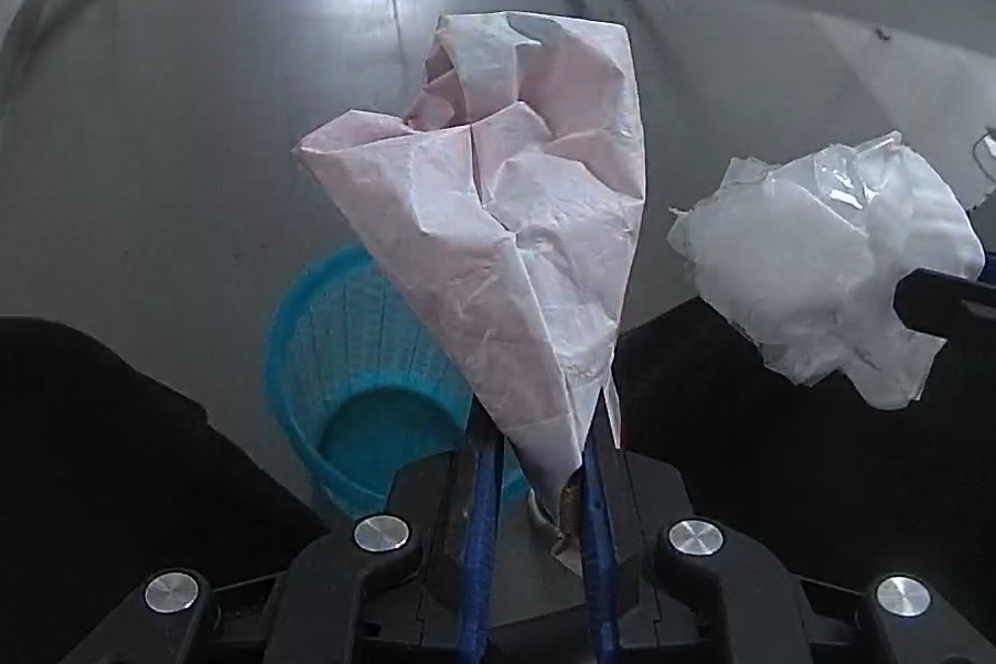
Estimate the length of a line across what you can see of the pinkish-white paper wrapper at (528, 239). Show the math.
Real size ≈ 4.4 cm
Endpoints: (419, 317), (644, 157)
Size in the image = √((644 - 419)² + (317 - 157)²) = 276 px
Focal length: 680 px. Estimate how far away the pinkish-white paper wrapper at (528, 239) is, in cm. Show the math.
Distance = focal length × real size / size in the image = 680 × 4.4 / 276 = 10.8 cm
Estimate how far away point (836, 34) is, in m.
1.792
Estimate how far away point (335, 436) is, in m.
0.750
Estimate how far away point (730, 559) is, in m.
0.072
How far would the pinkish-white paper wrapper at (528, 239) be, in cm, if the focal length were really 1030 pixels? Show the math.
Distance = focal length × real size / size in the image = 1030 × 4.4 / 276 = 16.4 cm
